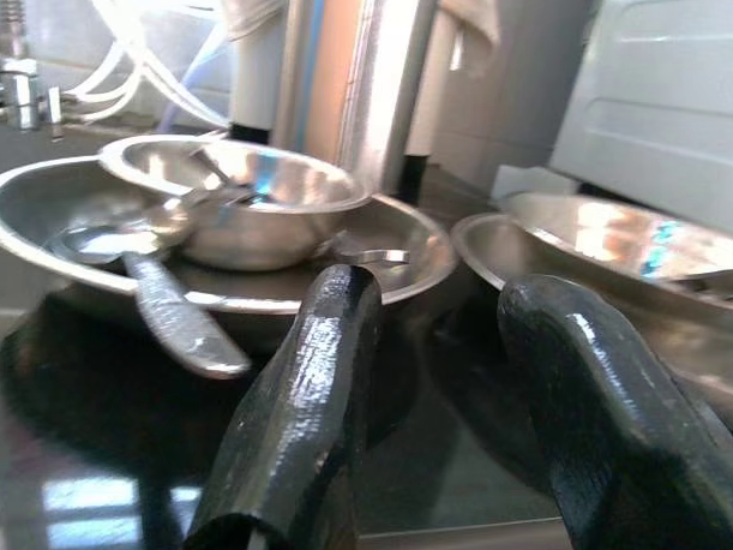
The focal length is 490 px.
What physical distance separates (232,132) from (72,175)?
0.863 ft

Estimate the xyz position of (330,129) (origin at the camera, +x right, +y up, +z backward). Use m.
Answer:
(-0.026, 0.104, -0.342)

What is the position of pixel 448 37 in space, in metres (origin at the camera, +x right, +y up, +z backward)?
(0.074, 0.217, -0.436)

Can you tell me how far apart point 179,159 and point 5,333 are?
11.0 cm

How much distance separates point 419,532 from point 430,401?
5.3cm

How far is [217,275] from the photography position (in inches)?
8.31

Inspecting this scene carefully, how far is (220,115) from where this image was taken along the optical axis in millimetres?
522

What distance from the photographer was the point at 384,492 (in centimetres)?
12.4

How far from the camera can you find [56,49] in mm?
484

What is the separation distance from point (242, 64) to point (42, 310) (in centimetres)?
32.2

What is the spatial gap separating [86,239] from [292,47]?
0.696 feet

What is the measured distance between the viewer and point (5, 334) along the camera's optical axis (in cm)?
15.4

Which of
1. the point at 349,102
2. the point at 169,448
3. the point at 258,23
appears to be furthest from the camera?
the point at 258,23

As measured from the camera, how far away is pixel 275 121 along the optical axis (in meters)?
0.355

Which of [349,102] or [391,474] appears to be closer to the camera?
[391,474]

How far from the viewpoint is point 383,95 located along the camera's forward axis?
0.337 metres

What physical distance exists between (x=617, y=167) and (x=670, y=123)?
0.056 m

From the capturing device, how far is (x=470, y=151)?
0.670 metres

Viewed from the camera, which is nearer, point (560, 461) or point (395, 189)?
point (560, 461)

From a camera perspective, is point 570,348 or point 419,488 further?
point 419,488

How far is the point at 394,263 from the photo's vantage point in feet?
0.750

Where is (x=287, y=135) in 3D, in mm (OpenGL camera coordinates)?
(-57, 101, -348)

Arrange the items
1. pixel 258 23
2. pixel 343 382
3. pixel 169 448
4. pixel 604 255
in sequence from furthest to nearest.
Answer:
pixel 258 23
pixel 604 255
pixel 169 448
pixel 343 382
